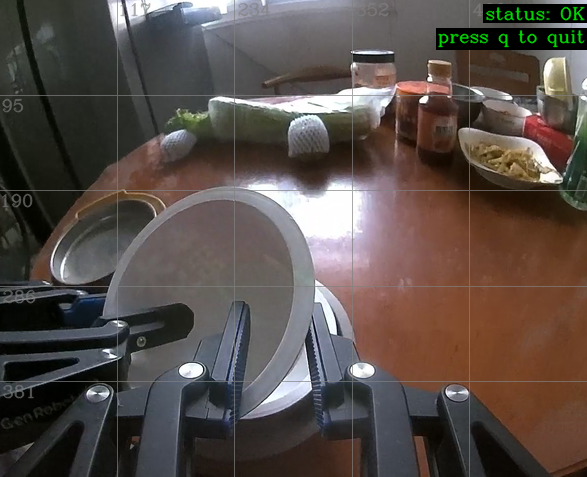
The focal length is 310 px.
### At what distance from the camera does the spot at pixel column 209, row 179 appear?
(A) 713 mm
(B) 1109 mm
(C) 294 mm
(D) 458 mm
(D) 458 mm

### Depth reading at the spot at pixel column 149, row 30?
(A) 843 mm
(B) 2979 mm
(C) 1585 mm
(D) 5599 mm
(A) 843 mm

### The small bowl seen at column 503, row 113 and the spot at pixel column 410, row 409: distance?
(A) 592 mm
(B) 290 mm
(A) 592 mm

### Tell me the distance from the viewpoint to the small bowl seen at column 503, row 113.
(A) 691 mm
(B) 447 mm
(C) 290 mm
(B) 447 mm

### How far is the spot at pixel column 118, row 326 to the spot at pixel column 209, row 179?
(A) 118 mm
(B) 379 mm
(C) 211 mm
(B) 379 mm

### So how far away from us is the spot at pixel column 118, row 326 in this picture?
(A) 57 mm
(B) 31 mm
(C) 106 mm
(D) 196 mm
(C) 106 mm

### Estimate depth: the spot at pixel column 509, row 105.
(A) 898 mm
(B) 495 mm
(B) 495 mm

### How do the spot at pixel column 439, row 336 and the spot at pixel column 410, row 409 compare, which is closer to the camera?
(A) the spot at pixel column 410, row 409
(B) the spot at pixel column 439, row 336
(A) the spot at pixel column 410, row 409

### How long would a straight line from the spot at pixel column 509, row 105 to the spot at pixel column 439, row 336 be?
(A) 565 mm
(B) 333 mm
(A) 565 mm

